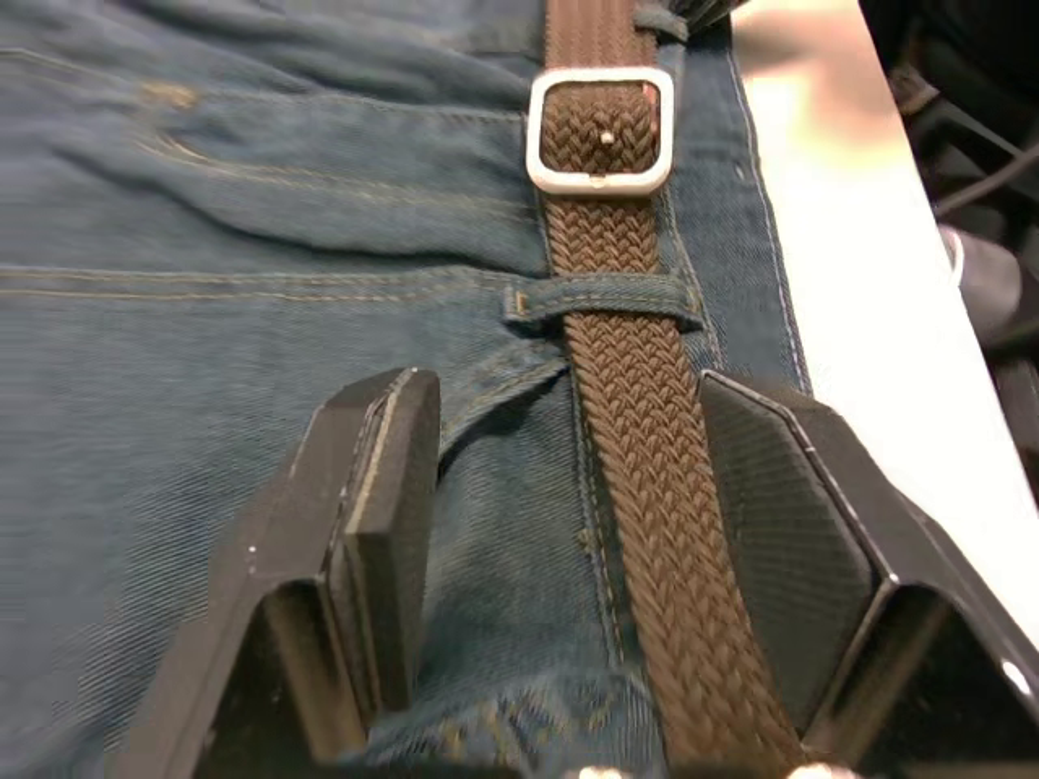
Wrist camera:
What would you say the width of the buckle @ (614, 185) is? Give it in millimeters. ~41 millimeters.
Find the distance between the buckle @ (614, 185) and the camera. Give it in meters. ~0.179 meters.
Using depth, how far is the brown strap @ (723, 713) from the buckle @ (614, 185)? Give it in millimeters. ~134 millimeters.
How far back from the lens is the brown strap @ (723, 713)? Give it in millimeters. ~101 millimeters.
